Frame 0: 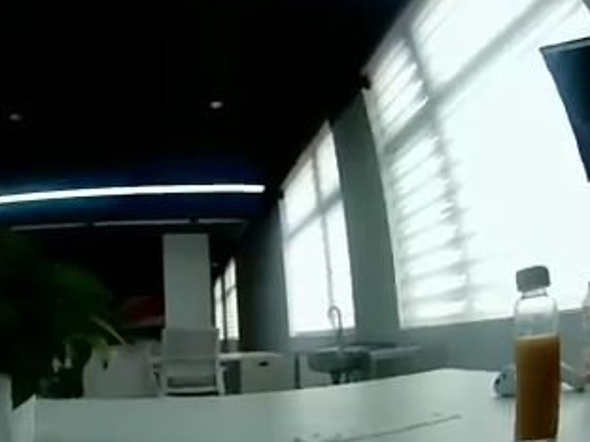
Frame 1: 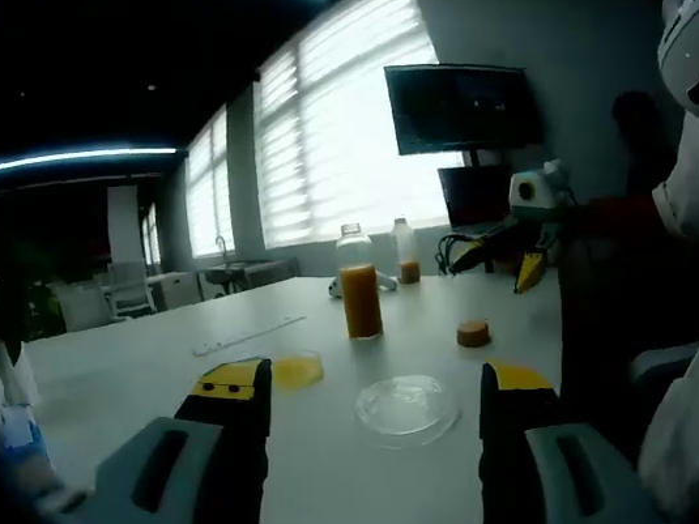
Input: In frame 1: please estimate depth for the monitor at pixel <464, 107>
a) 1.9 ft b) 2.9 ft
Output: b) 2.9 ft
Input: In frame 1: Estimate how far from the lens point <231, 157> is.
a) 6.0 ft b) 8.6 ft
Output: b) 8.6 ft
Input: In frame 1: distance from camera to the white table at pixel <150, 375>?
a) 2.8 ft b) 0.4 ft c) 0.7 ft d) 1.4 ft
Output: d) 1.4 ft
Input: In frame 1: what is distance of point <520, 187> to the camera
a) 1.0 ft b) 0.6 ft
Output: a) 1.0 ft
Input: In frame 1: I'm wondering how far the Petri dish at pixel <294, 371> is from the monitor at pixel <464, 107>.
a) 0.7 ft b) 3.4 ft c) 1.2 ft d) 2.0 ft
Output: b) 3.4 ft
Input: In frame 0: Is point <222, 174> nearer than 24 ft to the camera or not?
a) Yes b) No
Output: a) Yes
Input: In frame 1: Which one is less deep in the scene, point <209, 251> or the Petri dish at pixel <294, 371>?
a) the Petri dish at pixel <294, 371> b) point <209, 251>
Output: a) the Petri dish at pixel <294, 371>
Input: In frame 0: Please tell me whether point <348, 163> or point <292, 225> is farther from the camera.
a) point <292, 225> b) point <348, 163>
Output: a) point <292, 225>
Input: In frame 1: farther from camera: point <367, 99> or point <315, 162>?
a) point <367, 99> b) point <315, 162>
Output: b) point <315, 162>
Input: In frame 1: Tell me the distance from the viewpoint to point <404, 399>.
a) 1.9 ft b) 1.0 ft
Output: b) 1.0 ft
